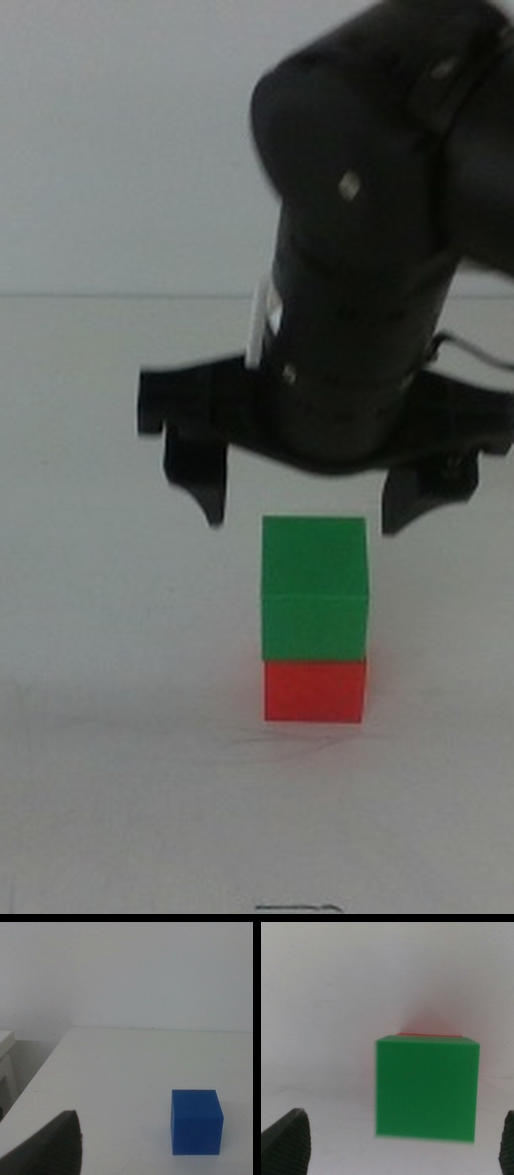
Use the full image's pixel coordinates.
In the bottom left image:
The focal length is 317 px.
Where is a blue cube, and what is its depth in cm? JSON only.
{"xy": [196, 1121], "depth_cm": 32.0}
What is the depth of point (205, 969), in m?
0.589
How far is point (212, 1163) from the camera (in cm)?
34.0
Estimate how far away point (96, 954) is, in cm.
58.6
